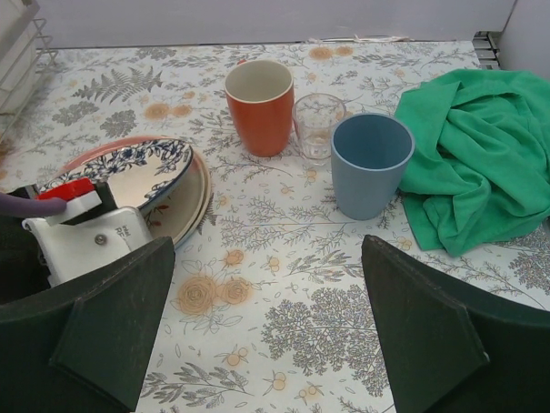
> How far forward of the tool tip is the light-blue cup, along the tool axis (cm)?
20.9 centimeters
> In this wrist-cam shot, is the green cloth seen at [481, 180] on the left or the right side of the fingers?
right
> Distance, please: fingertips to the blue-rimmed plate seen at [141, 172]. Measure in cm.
32.1 centimeters
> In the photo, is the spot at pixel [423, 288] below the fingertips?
yes
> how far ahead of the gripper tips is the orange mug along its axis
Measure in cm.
31.7 centimeters
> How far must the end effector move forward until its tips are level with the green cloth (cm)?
15.1 centimeters
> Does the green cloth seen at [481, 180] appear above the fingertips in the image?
yes
